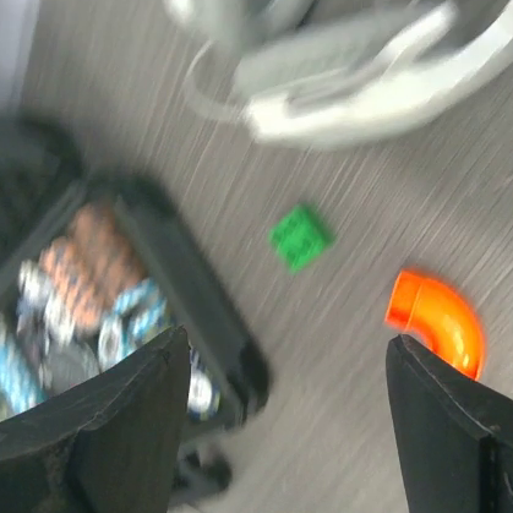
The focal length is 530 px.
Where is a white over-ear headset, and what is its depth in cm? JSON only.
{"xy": [348, 80], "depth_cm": 22.4}
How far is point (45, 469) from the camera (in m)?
0.065
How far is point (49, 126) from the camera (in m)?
0.357
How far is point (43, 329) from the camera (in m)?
0.458
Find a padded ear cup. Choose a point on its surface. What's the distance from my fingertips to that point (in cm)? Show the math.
Where the fingertips would meet: at (286, 346), depth ≈ 14.9 cm
Padded ear cup: at (334, 45), depth ≈ 22.1 cm
Forward = object depth - fingertip depth = 22.1 - 14.9 = 7.2 cm
Right of the fingertips ≈ 1.9 cm
Down from the fingertips ≈ -11.7 cm
Distance = sqrt(forward^2 + right^2 + down^2) = sqrt(7.2^2 + 1.9^2 + (-11.7)^2) = 13.9 cm
